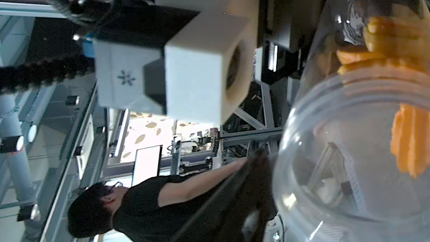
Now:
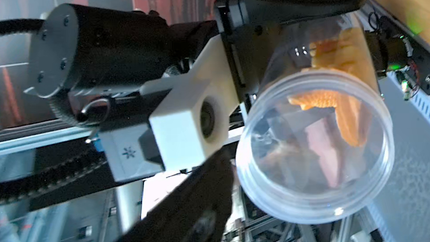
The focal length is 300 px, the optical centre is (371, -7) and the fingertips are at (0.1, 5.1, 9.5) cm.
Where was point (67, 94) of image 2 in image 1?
out of view
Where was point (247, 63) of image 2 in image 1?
[284, 8]
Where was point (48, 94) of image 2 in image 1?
out of view
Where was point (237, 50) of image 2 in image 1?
out of view
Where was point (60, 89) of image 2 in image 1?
out of view
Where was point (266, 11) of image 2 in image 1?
out of view
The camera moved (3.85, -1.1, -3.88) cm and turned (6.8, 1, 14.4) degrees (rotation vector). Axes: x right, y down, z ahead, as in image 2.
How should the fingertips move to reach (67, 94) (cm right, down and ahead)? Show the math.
In image 1: out of view, so can't triangulate
Depth by eye ~ 18.4 cm
Right of the camera ~ -18.8 cm
Down from the camera ~ 5.8 cm
From the fingertips = (right, down, depth) - fingertips = (-18.8, 5.8, 18.4) - (0.1, 5.1, 9.5) = (-18.9, 0.7, 8.9) cm
Would the fingertips close on that exact spot? no
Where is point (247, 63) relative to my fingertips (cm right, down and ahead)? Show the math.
In image 1: (284, 8)
Lens distortion: small
Without the rotation = (284, 8) rotated by (-6.8, -1, -14.4) degrees = (288, 66)
Parallax in x = 288 - 247 = 41 px
Pixels from centre = 288 - 371 = -83 px
Depth = (focal length * move right - pixels from centre * move ahead) / parallax = (300 * 3.85 - (-83) * (-3.88)) / 41 = (1155 - 322.04) / 41 = 832.96 / 41 = 20.3 cm
Right of the camera ~ -8.5 cm
Down from the camera ~ 4.5 cm
From the fingertips = (right, down, depth) - fingertips = (-8.5, 4.5, 20.3) - (0.1, 5.1, 9.5) = (-8.6, -0.6, 10.8) cm
Would the fingertips close on that exact spot? no
